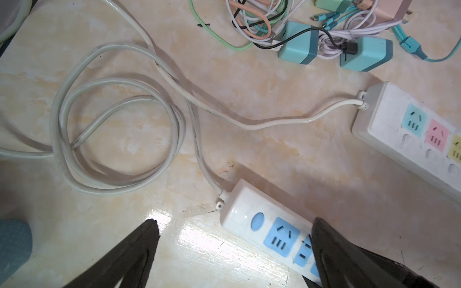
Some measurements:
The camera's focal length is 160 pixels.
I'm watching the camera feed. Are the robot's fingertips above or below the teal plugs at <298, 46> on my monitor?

The robot's fingertips appear below the teal plugs at <298, 46> in the 2D image.

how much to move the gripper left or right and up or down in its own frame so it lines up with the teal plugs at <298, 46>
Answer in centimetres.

It's 8.7 cm right and 9.2 cm up in the gripper's frame.

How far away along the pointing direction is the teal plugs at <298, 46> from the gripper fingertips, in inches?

About 6.8 in along the axis.

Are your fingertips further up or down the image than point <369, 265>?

In the image, the fingertips appear further up.

